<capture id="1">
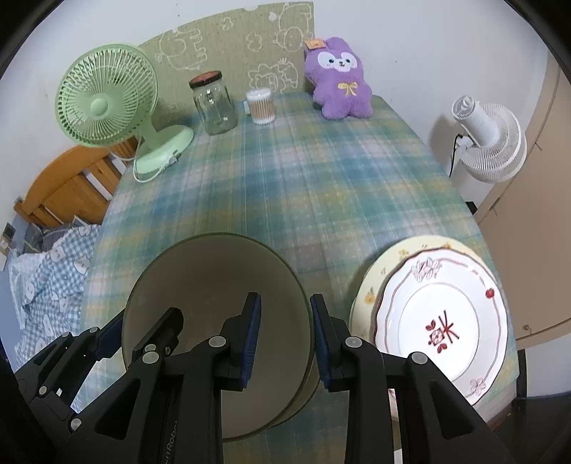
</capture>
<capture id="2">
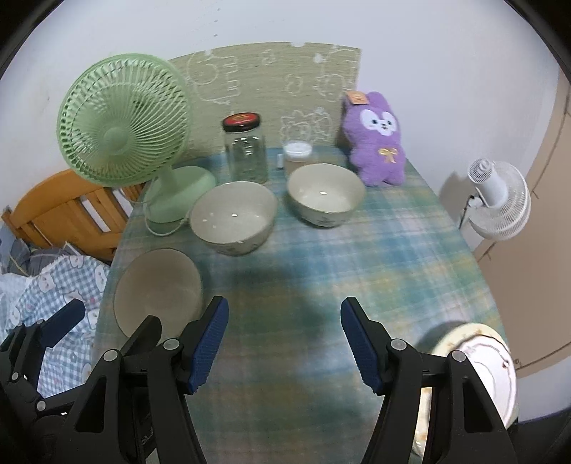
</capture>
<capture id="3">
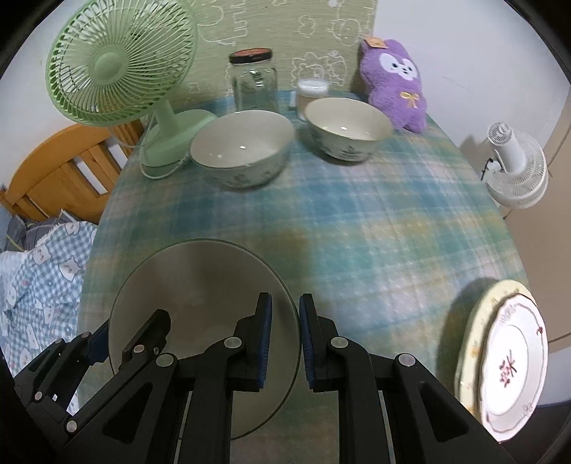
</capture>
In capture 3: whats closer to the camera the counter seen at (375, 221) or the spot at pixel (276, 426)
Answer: the spot at pixel (276, 426)
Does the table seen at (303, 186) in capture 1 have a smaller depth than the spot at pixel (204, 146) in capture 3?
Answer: no
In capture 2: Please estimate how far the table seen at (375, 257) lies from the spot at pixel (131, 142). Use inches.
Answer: 15.6 in
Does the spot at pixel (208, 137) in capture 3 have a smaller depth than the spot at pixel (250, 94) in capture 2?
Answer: yes
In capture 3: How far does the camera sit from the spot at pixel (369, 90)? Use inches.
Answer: 13.8 in
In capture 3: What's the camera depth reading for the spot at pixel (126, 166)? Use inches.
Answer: 13.3 in
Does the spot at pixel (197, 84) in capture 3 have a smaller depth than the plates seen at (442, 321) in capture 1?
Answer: no
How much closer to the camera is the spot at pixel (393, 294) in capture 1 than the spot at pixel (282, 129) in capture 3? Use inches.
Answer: 2.4 in
